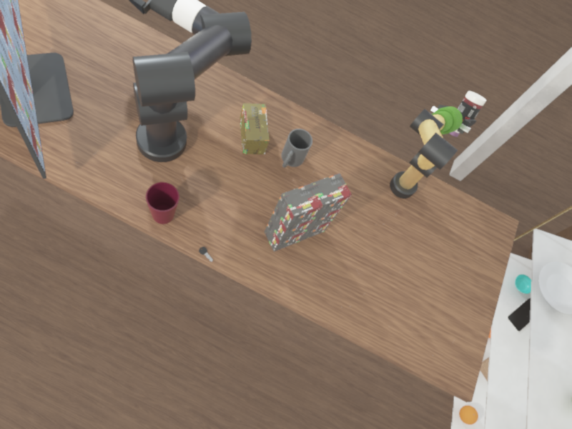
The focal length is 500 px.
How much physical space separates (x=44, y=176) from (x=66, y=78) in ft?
1.125

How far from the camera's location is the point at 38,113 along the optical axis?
1.281 meters

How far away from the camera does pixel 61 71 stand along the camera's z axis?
4.410 feet

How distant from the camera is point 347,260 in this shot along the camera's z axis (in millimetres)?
1310

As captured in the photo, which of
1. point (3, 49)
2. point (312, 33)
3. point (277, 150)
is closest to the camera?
point (3, 49)

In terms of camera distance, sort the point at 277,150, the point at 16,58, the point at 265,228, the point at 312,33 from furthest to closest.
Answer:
the point at 312,33, the point at 277,150, the point at 265,228, the point at 16,58

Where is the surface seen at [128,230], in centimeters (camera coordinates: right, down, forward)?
(-67.1, 6.8, 211.1)

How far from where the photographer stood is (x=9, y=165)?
2.116m

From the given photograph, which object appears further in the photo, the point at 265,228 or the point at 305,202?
the point at 265,228

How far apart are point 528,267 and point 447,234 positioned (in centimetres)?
97.8

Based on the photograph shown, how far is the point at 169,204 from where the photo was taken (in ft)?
4.107

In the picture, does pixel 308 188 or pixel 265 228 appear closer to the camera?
pixel 308 188

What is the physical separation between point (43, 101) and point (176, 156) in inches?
14.69

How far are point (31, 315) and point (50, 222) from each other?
1.267 ft

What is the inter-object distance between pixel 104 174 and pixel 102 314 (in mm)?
891

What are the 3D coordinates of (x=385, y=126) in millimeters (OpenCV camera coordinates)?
(524, -467, 2625)

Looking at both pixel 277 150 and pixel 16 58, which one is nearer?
pixel 16 58

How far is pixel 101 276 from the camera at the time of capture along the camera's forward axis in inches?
79.27

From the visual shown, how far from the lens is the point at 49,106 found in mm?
1296

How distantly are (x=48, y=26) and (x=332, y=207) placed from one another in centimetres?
97.0

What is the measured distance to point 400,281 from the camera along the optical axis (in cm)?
131.7

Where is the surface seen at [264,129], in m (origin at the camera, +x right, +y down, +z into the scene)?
(-0.057, -0.229, 1.329)

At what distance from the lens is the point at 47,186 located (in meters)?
2.115
